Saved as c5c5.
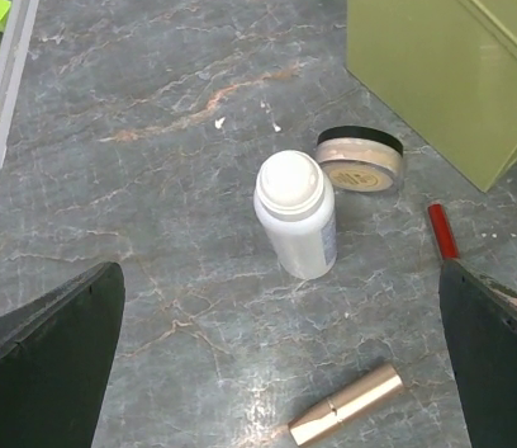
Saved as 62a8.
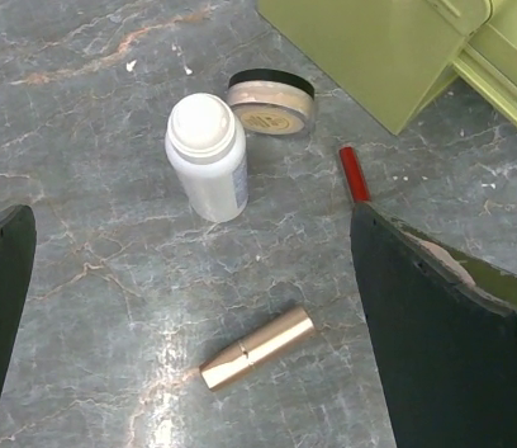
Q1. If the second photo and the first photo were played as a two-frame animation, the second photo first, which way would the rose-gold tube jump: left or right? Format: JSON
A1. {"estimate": "right"}

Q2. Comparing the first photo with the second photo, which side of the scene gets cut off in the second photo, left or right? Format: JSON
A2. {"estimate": "left"}

